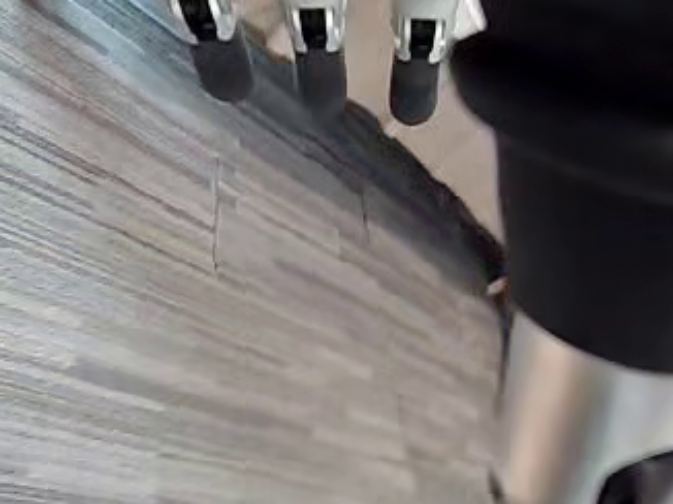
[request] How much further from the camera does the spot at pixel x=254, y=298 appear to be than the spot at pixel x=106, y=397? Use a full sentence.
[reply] Taking the spot at pixel x=106, y=397 as the reference, the spot at pixel x=254, y=298 is farther away by 31.6cm.
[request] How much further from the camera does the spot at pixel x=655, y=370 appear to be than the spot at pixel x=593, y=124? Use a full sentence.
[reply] Taking the spot at pixel x=593, y=124 as the reference, the spot at pixel x=655, y=370 is farther away by 2.6cm.
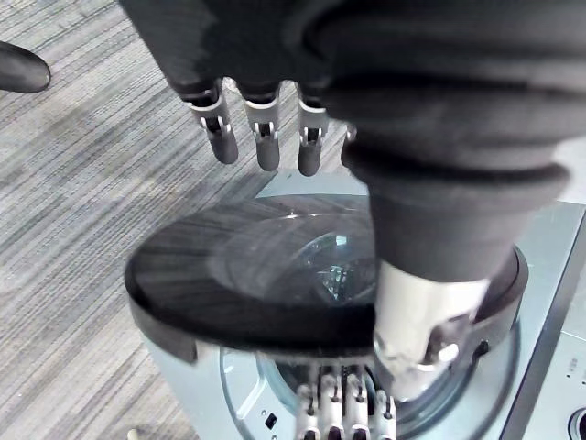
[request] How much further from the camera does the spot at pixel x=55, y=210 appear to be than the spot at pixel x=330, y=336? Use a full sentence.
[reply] Taking the spot at pixel x=330, y=336 as the reference, the spot at pixel x=55, y=210 is farther away by 37.0cm.
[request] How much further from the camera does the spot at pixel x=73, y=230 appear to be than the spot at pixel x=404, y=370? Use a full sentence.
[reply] Taking the spot at pixel x=404, y=370 as the reference, the spot at pixel x=73, y=230 is farther away by 42.6cm.
